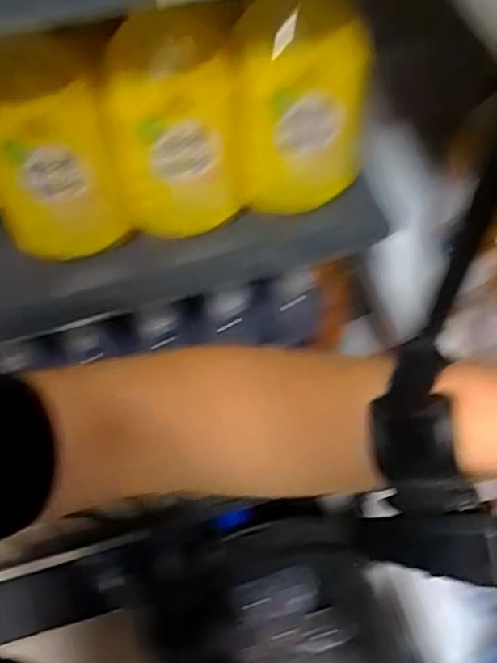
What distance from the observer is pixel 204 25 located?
474 millimetres

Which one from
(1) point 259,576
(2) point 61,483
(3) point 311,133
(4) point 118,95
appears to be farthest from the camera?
(1) point 259,576

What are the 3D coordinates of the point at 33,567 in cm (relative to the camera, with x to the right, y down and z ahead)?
(-33.6, 37.1, 97.6)

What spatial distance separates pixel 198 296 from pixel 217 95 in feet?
0.541

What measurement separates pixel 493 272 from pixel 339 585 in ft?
2.445

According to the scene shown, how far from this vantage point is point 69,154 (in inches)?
18.18

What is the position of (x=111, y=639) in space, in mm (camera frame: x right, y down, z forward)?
(-243, 548, 1091)

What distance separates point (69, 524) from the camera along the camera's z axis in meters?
0.968

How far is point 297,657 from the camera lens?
1.078 m

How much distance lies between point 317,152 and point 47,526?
715mm

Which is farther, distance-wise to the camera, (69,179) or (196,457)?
(69,179)

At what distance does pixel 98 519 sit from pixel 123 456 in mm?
739

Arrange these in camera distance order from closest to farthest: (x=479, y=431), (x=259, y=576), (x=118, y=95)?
(x=479, y=431)
(x=118, y=95)
(x=259, y=576)

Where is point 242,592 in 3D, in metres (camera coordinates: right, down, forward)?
(-0.012, 0.473, 1.119)

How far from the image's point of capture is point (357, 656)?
1061mm

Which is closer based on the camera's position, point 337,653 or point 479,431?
point 479,431

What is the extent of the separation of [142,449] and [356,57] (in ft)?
1.095

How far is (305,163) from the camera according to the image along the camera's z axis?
540 millimetres

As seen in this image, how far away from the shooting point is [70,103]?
436 mm

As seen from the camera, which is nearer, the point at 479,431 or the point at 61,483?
the point at 479,431

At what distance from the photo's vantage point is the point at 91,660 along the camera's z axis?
42.37 inches

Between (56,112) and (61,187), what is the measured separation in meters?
0.061

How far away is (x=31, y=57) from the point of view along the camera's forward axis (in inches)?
17.85
